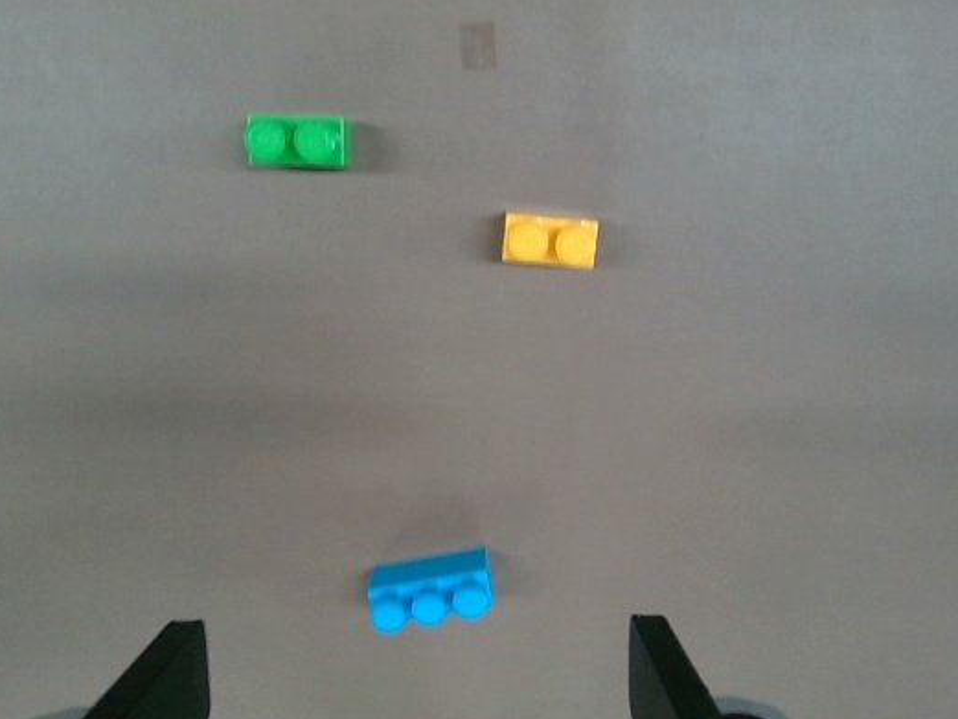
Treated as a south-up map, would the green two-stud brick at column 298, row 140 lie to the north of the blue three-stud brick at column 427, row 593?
no
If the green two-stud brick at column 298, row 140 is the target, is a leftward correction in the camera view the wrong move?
no
